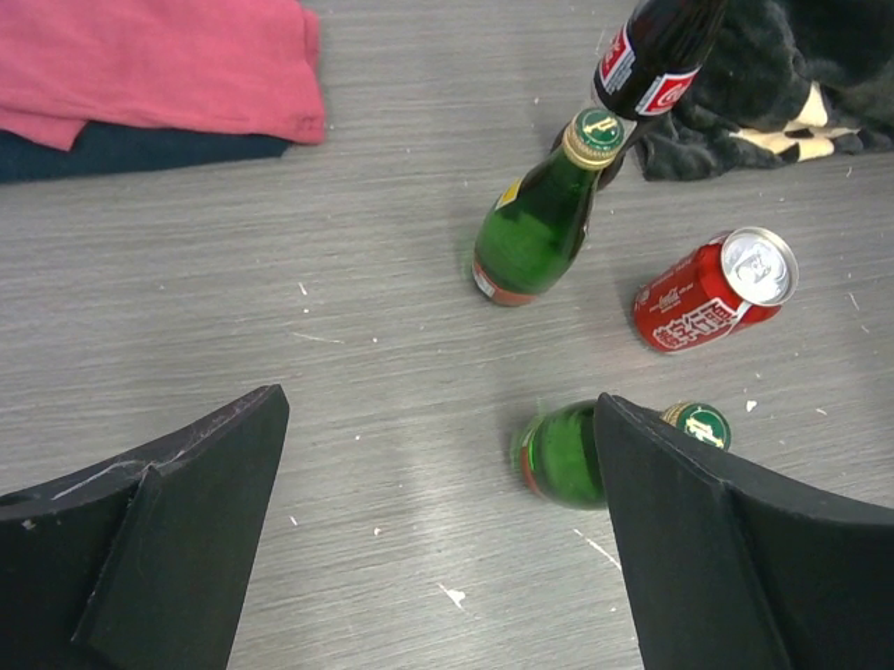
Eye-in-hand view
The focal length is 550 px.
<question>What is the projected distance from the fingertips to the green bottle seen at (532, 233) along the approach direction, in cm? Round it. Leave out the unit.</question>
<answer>18</answer>
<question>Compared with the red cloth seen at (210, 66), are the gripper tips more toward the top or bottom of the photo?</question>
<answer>Bottom.</answer>
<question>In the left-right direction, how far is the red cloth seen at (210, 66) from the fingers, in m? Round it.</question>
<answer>left 0.18</answer>
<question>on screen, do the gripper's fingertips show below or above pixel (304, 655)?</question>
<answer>Above.</answer>
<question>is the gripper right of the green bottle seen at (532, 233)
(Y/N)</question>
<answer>N.</answer>
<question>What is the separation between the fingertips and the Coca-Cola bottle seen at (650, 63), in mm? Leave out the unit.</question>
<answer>293</answer>
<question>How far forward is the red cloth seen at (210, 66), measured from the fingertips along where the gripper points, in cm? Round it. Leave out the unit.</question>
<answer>33</answer>
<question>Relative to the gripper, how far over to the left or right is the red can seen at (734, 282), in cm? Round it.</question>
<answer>right 18</answer>
